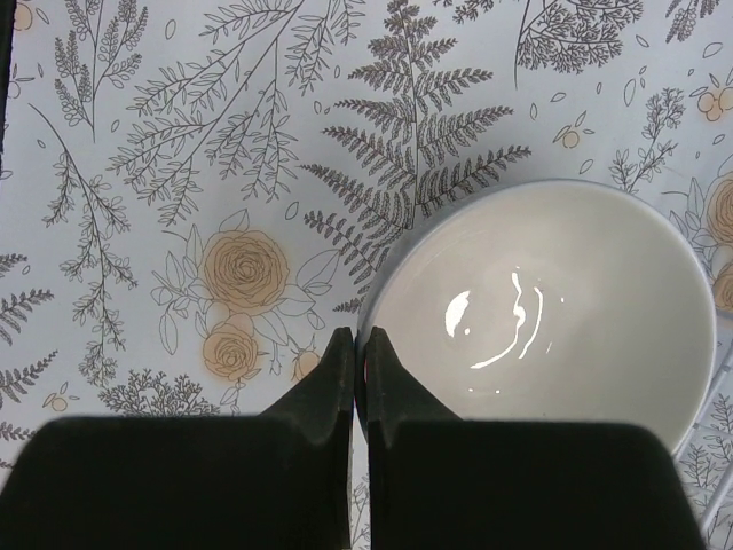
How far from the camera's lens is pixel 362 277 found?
0.694 ft

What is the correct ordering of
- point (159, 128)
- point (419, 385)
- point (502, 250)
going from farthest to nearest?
point (159, 128) > point (502, 250) > point (419, 385)

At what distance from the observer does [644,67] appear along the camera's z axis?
195 mm

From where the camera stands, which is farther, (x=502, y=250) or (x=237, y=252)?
(x=237, y=252)

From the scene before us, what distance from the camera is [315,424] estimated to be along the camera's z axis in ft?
0.23

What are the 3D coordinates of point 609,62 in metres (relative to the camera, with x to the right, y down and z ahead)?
(0.106, -0.095, 0.195)

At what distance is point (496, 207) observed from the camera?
6.14 inches

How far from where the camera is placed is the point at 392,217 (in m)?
0.21

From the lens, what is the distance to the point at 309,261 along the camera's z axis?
20.9cm

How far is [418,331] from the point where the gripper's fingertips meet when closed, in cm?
3.1

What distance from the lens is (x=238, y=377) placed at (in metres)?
0.22

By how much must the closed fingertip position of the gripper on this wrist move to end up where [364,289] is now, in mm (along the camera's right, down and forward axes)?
(0, -15, 63)

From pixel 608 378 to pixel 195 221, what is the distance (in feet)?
0.60

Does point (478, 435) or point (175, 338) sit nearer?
point (478, 435)

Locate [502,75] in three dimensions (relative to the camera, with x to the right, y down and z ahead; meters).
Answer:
(0.059, -0.089, 0.195)

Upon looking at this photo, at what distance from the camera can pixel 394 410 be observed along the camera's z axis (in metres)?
0.08

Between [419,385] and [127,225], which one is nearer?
[419,385]

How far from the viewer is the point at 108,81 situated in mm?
191

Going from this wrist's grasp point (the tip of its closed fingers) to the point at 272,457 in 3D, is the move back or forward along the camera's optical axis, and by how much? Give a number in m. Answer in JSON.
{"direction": "back", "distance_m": 0.116}

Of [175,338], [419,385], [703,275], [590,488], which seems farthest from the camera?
[175,338]

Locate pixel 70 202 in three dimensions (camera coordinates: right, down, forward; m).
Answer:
(-0.134, -0.035, 0.201)

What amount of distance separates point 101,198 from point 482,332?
0.581 ft

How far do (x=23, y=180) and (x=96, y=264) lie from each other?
0.05m

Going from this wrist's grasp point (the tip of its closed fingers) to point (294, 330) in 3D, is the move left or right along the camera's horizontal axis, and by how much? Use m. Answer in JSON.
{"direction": "left", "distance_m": 0.033}

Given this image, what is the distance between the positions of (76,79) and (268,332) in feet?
0.45

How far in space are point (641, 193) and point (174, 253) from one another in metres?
0.22

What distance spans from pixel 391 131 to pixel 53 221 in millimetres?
158
